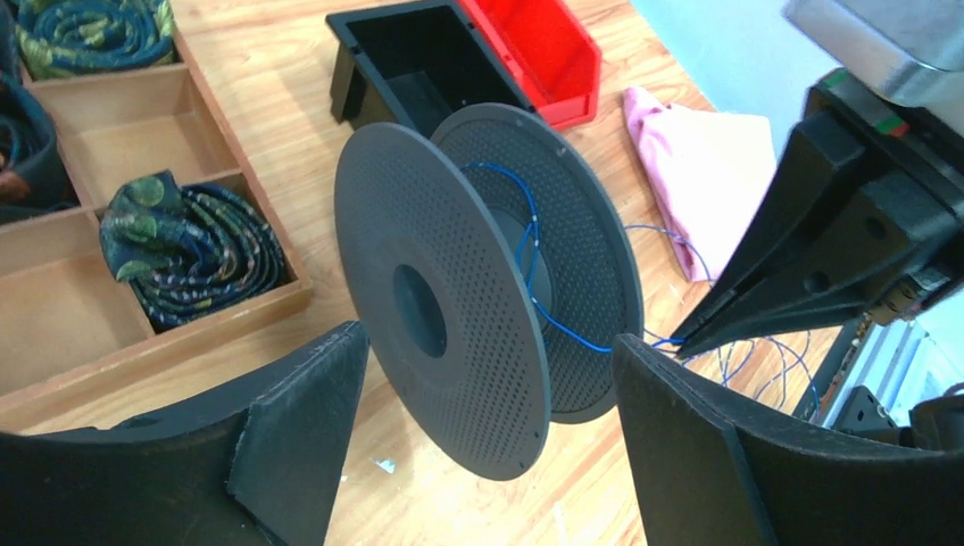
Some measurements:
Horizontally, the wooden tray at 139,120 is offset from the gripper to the left.
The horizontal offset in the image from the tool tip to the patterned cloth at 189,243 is 0.17 m left.
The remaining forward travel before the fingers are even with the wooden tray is 0.21 m.
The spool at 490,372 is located 0.08 m from the end effector's fingertips.
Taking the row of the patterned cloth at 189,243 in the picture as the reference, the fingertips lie below it.
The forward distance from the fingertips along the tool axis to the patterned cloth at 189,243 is 0.10 m.
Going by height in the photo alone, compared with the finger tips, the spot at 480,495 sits lower.
